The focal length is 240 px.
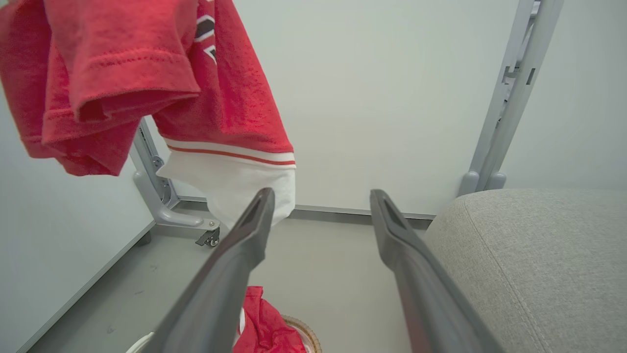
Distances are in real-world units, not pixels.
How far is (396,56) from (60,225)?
2.698 feet

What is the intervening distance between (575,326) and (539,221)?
0.140 m

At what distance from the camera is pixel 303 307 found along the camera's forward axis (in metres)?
0.577

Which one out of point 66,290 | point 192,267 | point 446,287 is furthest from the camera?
point 192,267

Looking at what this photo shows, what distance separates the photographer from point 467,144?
0.606 metres

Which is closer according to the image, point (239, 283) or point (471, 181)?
point (239, 283)

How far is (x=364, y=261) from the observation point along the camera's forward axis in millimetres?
685

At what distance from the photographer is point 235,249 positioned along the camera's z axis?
77 millimetres

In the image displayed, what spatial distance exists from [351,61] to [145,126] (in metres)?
0.638

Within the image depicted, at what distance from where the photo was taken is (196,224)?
0.738m

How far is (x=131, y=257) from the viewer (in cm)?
73.1

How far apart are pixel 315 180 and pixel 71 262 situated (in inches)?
24.50

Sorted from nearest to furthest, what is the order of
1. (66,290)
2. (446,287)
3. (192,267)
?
(446,287) < (66,290) < (192,267)

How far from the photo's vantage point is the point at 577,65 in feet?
1.575

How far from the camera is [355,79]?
577mm

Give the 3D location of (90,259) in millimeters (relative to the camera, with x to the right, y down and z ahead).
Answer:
(-536, 201, 558)

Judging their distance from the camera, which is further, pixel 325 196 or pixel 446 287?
pixel 325 196

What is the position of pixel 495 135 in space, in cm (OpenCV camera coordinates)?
(45.4, -10.2, 58.5)

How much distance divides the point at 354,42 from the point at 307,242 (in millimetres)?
567

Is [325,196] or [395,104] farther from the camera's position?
[325,196]

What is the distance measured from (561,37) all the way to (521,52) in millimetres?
76

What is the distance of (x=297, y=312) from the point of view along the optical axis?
1.860 feet

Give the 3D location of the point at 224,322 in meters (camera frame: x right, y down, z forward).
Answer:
(-0.023, 0.038, 0.062)
